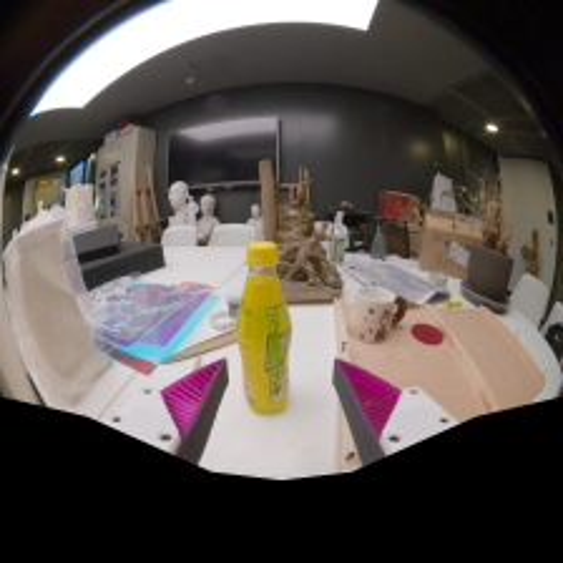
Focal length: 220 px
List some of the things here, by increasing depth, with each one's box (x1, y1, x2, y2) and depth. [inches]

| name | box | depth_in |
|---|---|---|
| yellow bottle | [236, 241, 292, 412] | 8.4 |
| colorful iridescent sheet | [96, 282, 219, 372] | 15.3 |
| white patterned mug | [349, 287, 407, 344] | 15.3 |
| red round coaster | [412, 324, 445, 344] | 16.8 |
| wooden board | [282, 279, 342, 304] | 22.7 |
| black box | [80, 241, 166, 289] | 28.9 |
| clear pump bottle | [369, 216, 387, 259] | 39.9 |
| white bust sculpture | [168, 181, 189, 226] | 86.6 |
| black television | [168, 118, 279, 189] | 88.7 |
| white bust sculpture | [186, 196, 199, 226] | 91.6 |
| white bust sculpture | [196, 194, 221, 244] | 95.0 |

